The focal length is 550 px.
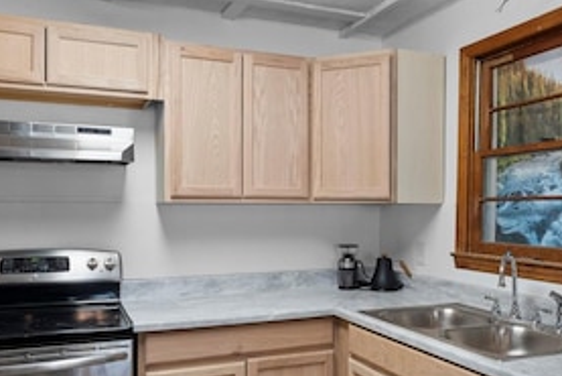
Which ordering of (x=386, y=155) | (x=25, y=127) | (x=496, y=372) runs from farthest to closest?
(x=386, y=155)
(x=25, y=127)
(x=496, y=372)

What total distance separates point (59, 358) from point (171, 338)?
0.43m

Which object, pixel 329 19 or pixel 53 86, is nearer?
pixel 53 86

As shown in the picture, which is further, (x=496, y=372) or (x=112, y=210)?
(x=112, y=210)

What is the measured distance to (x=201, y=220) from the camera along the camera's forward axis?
9.59ft

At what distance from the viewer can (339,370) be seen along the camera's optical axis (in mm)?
2479

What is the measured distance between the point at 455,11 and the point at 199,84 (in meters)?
1.34

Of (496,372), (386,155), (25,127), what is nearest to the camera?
(496,372)

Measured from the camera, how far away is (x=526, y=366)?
1.55m

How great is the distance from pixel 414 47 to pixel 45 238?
2205 millimetres

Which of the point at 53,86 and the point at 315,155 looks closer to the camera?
the point at 53,86

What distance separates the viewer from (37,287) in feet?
8.23

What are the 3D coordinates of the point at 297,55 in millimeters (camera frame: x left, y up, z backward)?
(-94, 736, -3073)

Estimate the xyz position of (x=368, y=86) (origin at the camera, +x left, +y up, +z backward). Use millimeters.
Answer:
(-445, 512, -2774)

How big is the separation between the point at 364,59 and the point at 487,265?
1176 millimetres

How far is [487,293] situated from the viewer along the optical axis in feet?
8.03

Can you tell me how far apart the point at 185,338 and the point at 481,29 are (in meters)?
1.95

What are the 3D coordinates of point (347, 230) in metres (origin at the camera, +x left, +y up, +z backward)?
(-0.40, -0.26, -3.26)

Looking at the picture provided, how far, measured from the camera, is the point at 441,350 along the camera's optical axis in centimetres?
180

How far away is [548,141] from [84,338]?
6.72ft

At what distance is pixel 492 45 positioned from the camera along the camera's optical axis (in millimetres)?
2522

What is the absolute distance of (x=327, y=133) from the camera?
2.83 metres

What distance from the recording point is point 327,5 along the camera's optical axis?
296 centimetres
